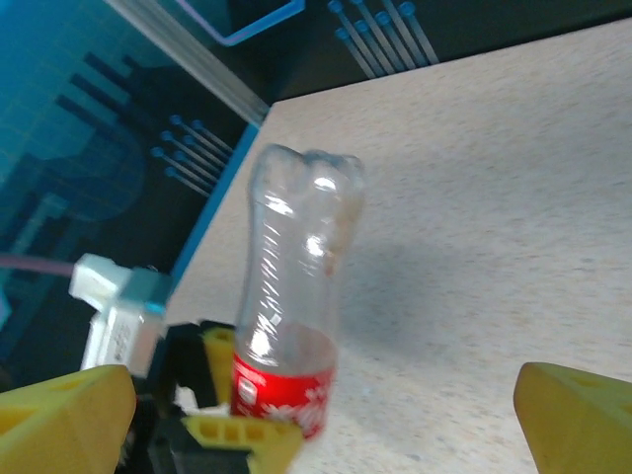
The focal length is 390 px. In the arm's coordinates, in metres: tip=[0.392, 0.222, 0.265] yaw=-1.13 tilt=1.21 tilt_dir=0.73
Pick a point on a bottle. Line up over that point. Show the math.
Bottle: at (306, 197)
Where the gripper would land: below the picture
Offset right in the picture ≈ -0.035 m
Offset up in the picture ≈ 0.108 m
Picture right, in the arm's axes = (cos(yaw), sin(yaw)) = (cos(-1.13), sin(-1.13)) = (0.427, -0.904)
Picture up, in the arm's axes = (-sin(yaw), cos(yaw)) = (0.904, 0.427)
Move = offset right × picture right + offset up × picture up = -0.035 × (0.427, -0.904) + 0.108 × (0.904, 0.427) = (0.083, 0.078) m
New position = tip + move = (0.392, 0.222) + (0.083, 0.078) = (0.475, 0.300) m
Distance to move = √(0.083² + 0.078²) = 0.114 m
Lined up already (within 0.02 m)? 0.114 ≥ 0.02, so no
